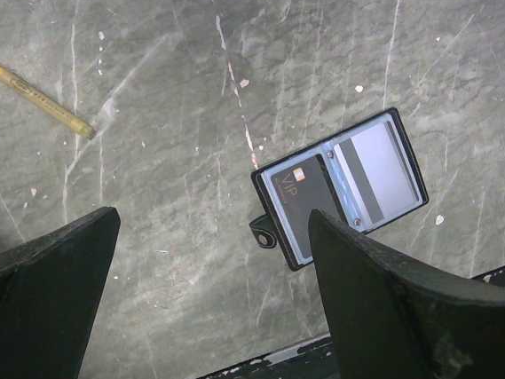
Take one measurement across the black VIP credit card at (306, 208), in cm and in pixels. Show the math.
Actual size ≈ 5.2 cm
Opposite edges: (286, 216), (336, 197)
Apparent size = √((336 - 286)² + (216 - 197)²) = 53 px
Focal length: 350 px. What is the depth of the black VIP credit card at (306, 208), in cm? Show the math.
Depth = focal length × actual size / apparent size = 350 × 5.2 / 53 = 34.3 cm
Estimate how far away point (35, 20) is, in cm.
28.4
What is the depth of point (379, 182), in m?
0.330
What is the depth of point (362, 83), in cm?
33.2
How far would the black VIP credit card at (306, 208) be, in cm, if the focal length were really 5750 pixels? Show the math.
Depth = focal length × actual size / apparent size = 5750 × 5.2 / 53 = 564.2 cm
